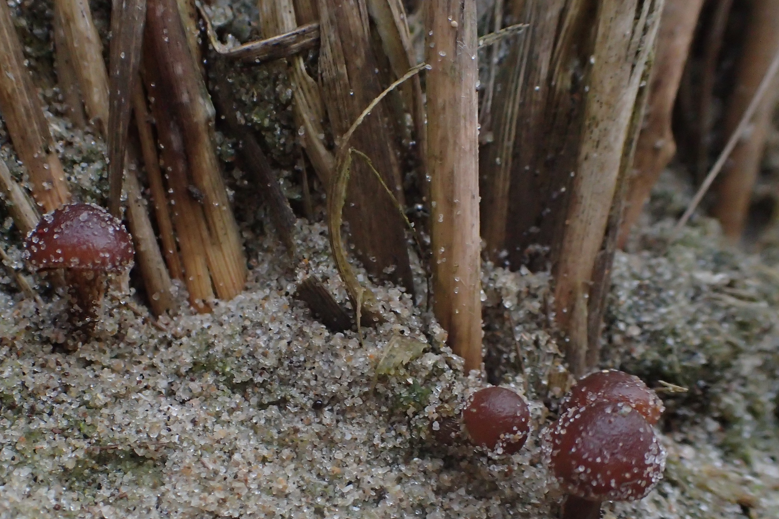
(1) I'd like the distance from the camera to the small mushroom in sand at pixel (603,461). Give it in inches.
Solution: 3.6 inches.
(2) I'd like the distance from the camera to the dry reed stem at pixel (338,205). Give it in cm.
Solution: 10.6 centimetres.
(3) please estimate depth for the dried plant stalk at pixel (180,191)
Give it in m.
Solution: 0.111 metres.
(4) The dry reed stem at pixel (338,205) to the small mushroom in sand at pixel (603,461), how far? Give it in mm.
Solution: 43 millimetres.
